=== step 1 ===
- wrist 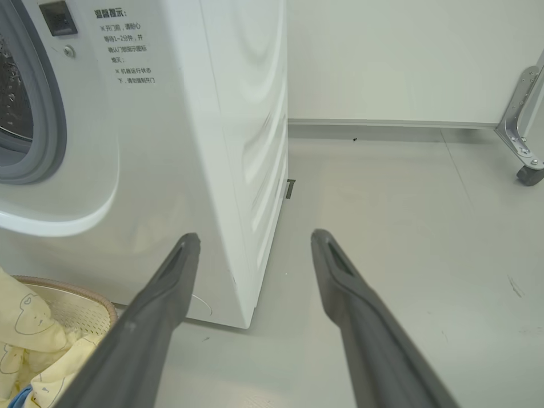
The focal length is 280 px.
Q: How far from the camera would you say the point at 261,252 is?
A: 49.5 cm
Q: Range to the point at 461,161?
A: 80.5 cm
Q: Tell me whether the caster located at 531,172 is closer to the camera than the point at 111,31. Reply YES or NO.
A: NO
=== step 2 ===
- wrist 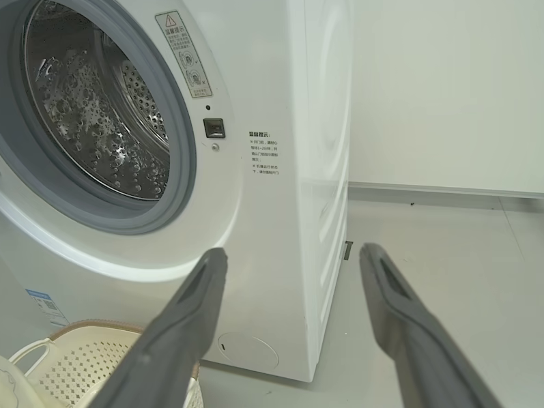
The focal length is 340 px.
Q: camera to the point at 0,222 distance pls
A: 56.9 cm
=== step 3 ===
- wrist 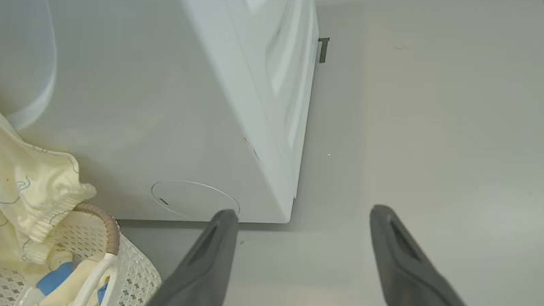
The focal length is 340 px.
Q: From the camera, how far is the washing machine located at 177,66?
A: 24.0 cm
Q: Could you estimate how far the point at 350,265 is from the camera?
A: 40.8 cm
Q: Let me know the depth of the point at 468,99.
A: 52.2 cm
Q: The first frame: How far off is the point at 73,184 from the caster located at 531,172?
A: 93.9 cm
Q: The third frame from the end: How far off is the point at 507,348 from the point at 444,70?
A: 63.6 cm
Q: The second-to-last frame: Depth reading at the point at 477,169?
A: 92.0 cm
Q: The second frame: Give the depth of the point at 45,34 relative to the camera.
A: 49.3 cm
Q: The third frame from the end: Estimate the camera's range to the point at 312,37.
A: 72.0 cm
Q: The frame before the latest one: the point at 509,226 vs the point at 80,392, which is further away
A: the point at 509,226
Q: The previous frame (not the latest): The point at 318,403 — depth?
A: 55.9 cm
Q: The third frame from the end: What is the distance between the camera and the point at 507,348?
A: 45.0 cm
